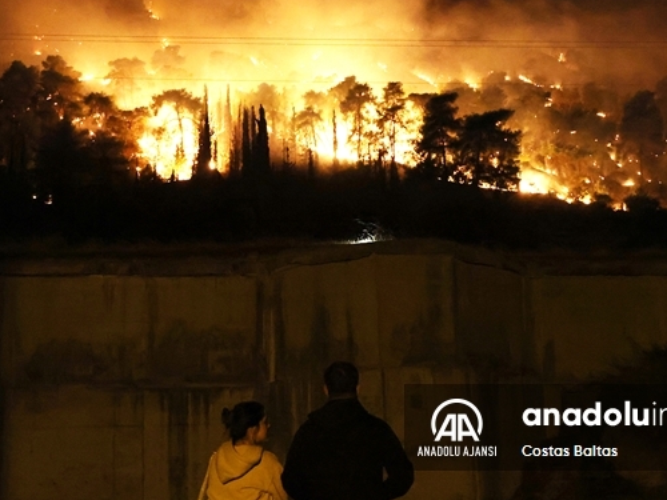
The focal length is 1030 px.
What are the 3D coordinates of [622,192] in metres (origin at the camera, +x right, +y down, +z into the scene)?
(17.13, -3.39, 62.05)

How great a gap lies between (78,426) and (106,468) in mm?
713

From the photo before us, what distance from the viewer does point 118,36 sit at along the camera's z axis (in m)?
79.9

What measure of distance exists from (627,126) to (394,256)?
5751 centimetres

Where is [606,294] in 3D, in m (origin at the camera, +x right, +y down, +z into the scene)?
(4.04, 0.66, 15.44)

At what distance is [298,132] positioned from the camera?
2526 inches

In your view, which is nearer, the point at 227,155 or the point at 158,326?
the point at 158,326

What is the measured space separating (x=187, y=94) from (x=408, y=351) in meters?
57.8

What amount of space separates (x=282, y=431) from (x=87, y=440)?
268cm

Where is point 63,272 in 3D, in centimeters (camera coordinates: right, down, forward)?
(-394, 33, 1496)

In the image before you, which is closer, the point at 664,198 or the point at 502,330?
the point at 502,330

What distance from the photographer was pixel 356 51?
76.6 meters

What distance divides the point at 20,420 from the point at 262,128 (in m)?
49.4

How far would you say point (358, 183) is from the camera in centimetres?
4714

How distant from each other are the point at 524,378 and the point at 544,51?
63.6 m

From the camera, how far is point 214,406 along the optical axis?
47.1ft

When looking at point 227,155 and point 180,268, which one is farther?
point 227,155

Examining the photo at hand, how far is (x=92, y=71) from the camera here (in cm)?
7691

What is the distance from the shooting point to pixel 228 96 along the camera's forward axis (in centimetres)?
7144

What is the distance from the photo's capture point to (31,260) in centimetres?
1509

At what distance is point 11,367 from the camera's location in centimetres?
1452
